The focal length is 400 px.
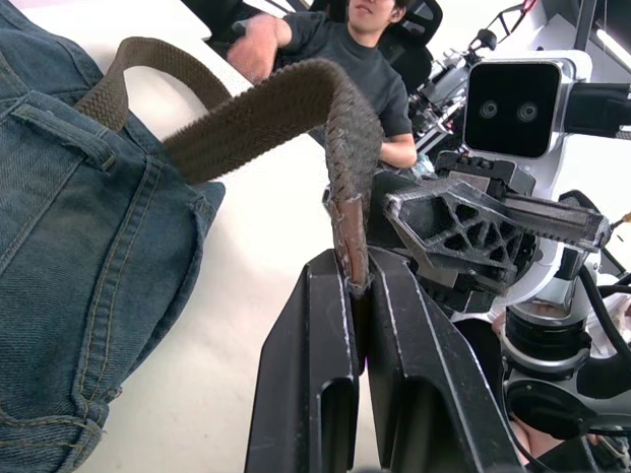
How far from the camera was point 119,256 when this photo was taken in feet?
0.708

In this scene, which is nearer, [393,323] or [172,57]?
[393,323]

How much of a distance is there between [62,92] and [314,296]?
0.909ft

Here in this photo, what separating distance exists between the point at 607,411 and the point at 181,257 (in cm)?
27.5

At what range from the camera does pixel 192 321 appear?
0.238 meters

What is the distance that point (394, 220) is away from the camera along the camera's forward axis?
4.37 inches

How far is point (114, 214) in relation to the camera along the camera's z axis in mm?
228

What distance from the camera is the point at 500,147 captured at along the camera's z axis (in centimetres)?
17.4

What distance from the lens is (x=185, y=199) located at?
26.9 cm

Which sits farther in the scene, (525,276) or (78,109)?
(78,109)

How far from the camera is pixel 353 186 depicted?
8.7 centimetres

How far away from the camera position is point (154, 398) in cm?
19.5

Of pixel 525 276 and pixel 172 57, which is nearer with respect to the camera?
pixel 525 276

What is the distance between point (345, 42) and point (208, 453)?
113.9 cm

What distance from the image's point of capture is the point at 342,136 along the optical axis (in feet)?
0.302

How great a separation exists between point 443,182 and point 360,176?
0.172 ft

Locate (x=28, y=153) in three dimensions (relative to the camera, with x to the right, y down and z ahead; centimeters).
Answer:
(-14.8, -4.3, 20.6)

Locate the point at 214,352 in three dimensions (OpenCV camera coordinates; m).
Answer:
(-0.059, 0.067, 0.234)

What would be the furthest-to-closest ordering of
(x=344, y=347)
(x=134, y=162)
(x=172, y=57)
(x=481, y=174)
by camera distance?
(x=172, y=57)
(x=134, y=162)
(x=481, y=174)
(x=344, y=347)

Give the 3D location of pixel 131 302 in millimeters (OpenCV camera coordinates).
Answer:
(-94, 34, 205)

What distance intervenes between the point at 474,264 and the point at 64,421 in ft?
0.516

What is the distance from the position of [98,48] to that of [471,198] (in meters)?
0.338

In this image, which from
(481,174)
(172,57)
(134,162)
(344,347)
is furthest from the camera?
(172,57)
